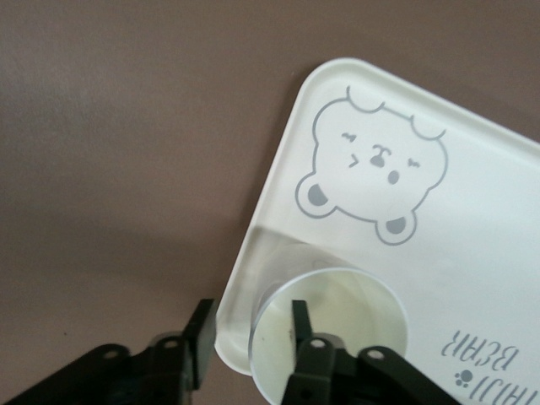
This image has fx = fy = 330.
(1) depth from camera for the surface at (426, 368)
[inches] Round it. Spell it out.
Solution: ten inches
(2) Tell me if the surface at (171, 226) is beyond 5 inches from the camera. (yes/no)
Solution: yes
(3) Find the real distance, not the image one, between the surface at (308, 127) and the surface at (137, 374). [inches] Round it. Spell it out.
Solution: seven inches
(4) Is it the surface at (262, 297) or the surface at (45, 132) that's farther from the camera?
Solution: the surface at (45, 132)
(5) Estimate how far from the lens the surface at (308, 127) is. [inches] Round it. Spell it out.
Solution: eight inches
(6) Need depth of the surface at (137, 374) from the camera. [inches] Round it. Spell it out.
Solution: four inches
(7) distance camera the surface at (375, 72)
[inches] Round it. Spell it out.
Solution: eight inches
